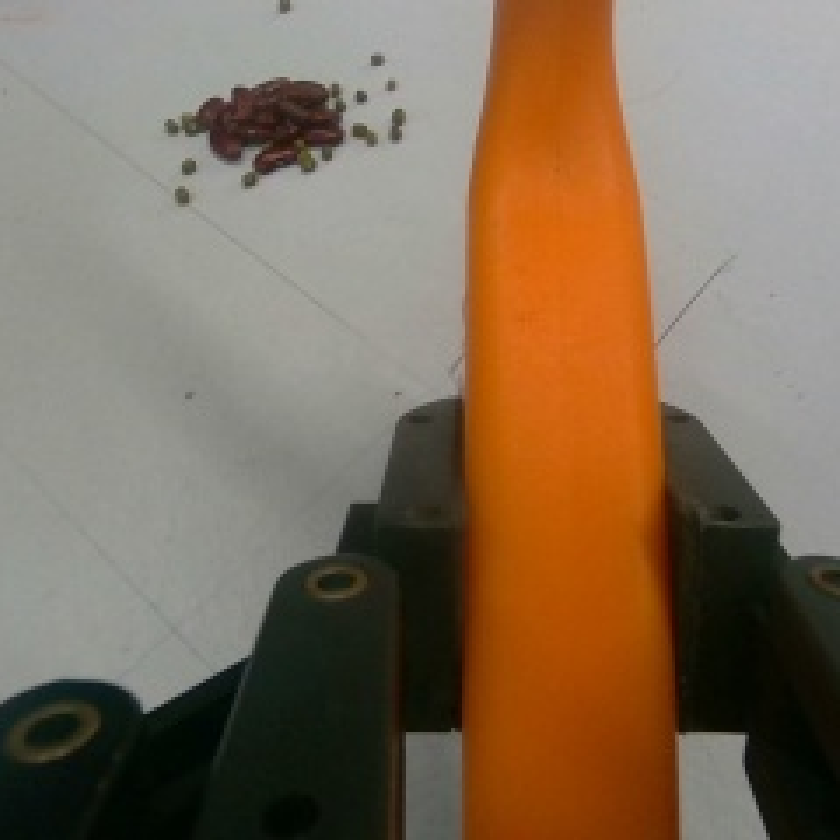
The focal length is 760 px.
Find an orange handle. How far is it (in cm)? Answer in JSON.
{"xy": [572, 698], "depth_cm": 7.6}
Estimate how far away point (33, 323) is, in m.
0.227
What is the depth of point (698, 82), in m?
0.293
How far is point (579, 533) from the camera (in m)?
0.082
